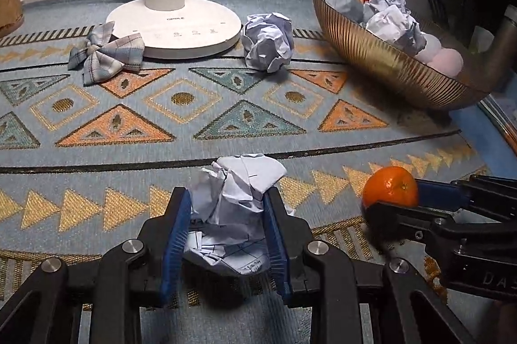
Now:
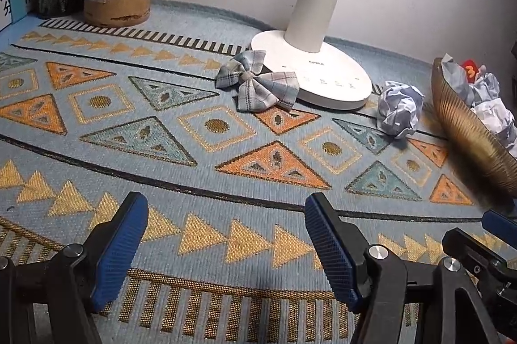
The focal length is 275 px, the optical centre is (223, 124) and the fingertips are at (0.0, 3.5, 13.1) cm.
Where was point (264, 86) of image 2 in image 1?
[107, 55]
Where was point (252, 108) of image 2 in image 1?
[96, 79]
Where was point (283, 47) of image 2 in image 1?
[140, 13]
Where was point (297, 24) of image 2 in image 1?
out of view
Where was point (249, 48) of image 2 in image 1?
[103, 23]
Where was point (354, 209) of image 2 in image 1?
[206, 156]
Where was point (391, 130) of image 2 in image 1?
[261, 65]
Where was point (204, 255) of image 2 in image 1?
[41, 227]
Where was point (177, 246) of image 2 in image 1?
[20, 222]
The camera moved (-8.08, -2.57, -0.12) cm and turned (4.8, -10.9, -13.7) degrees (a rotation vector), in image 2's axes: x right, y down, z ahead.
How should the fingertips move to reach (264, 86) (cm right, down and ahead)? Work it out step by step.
In image 1: (107, 55)
Lens distortion: too large to triangulate
Estimated depth: about 24.7 cm
Right of the camera = (x - centre x) * depth / focal length = (264 - 223) * 24.7 / 275 = 3.7 cm
Down from the camera = (y - centre y) * depth / focal length = (86 - 124) * 24.7 / 275 = -3.4 cm
From the fingertips = (right, down, depth) - fingertips = (3.7, -3.4, 24.7) - (0.0, 3.5, 13.1) = (3.7, -6.9, 11.6) cm
Would closing now pinch that exact spot? no
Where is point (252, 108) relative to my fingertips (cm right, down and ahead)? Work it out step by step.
In image 1: (96, 79)
Lens distortion: too large to triangulate
Estimated depth: about 23.6 cm
Right of the camera = (x - centre x) * depth / focal length = (252 - 223) * 23.6 / 275 = 2.5 cm
Down from the camera = (y - centre y) * depth / focal length = (108 - 124) * 23.6 / 275 = -1.4 cm
From the fingertips = (right, down, depth) - fingertips = (2.5, -1.4, 23.6) - (0.0, 3.5, 13.1) = (2.5, -4.9, 10.5) cm
Would closing now pinch that exact spot? no
